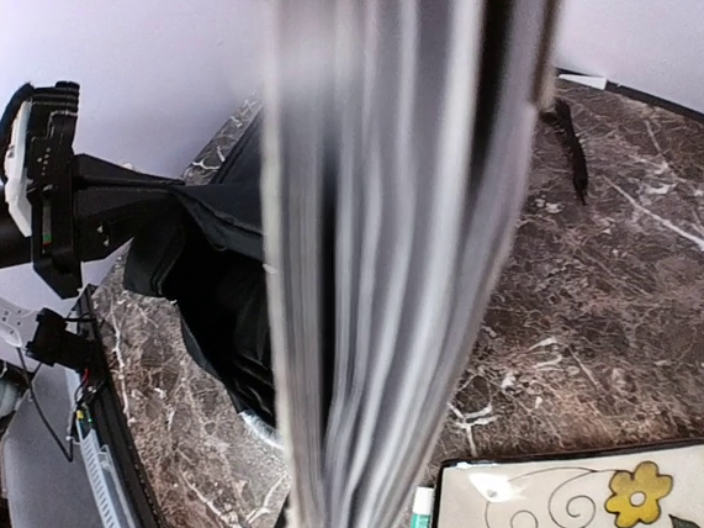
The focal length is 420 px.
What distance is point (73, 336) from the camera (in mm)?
614

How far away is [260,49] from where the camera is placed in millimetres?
823

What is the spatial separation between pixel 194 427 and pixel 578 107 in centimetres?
56.8

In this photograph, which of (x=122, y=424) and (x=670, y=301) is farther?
(x=122, y=424)

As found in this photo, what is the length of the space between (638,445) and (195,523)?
0.43 meters

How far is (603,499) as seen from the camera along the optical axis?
22.5 cm

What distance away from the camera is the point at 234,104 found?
0.84 meters

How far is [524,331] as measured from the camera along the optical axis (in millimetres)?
325

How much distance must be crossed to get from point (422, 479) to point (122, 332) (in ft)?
1.80

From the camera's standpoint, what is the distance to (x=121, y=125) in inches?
27.97

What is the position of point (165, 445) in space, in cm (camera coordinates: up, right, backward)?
(-22.8, -23.2, -46.1)

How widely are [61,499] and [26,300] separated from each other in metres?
0.40

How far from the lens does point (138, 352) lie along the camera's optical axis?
57.7 centimetres

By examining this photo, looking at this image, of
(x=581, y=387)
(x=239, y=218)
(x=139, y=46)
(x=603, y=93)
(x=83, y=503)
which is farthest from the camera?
(x=139, y=46)

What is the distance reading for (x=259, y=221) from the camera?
244 mm

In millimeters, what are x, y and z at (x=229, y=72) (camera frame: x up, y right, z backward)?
(406, -253, -804)

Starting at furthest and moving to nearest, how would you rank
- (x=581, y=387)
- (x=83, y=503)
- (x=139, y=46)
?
1. (x=139, y=46)
2. (x=83, y=503)
3. (x=581, y=387)

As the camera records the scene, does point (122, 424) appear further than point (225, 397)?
Yes

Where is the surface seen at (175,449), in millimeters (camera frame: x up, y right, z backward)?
(-226, -213, -449)

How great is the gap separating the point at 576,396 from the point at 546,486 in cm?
7.2

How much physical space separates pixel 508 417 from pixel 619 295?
133mm

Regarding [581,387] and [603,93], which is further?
[603,93]

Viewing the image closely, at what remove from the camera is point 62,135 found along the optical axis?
0.15 metres
